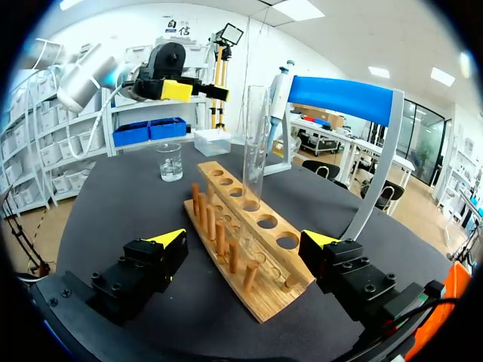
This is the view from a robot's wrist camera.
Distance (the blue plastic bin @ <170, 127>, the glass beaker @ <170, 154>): 1417 mm
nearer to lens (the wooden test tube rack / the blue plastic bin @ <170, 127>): the wooden test tube rack
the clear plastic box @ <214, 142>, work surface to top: 66 mm
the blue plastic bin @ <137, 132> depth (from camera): 1341 mm
